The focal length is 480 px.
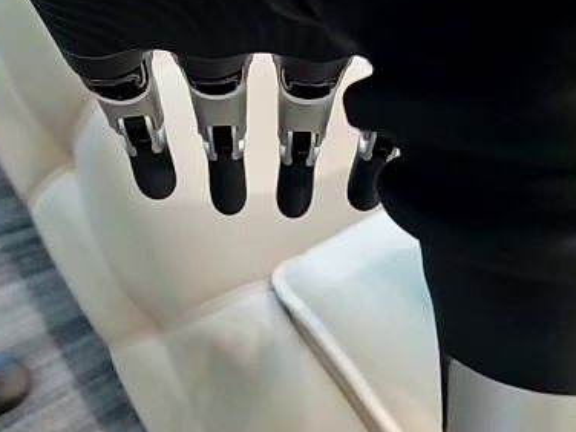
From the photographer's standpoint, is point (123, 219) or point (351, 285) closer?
point (351, 285)

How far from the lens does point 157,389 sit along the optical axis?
491 millimetres

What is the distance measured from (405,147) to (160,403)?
0.506 m

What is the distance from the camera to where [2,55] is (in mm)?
496

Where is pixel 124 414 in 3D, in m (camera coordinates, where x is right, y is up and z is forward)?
(-0.220, -0.265, 0.598)

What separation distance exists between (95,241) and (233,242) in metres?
0.189

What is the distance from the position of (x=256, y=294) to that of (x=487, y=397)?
1.001ft

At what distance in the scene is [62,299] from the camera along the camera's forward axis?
2.022 ft

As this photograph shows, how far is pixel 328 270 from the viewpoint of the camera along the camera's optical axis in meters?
0.345

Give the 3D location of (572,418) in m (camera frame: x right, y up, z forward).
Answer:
(0.036, -0.026, 0.059)

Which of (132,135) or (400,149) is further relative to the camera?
(132,135)

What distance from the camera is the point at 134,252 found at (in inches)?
16.85

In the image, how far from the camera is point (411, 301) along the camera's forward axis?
1.010 ft

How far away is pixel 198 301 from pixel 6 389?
0.303 metres

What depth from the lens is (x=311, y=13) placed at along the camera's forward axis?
66mm

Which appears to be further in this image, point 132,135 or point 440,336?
point 132,135

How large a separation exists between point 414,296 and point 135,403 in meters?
0.391

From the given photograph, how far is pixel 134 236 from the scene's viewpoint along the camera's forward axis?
0.420m

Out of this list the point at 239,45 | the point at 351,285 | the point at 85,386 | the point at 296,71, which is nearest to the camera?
the point at 239,45

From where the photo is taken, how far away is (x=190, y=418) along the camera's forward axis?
45.9 cm

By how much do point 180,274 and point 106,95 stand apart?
26.7 cm

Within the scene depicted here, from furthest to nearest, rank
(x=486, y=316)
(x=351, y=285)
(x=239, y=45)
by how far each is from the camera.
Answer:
(x=351, y=285) > (x=239, y=45) > (x=486, y=316)

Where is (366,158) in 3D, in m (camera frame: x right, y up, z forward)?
(0.025, 0.018, 0.163)
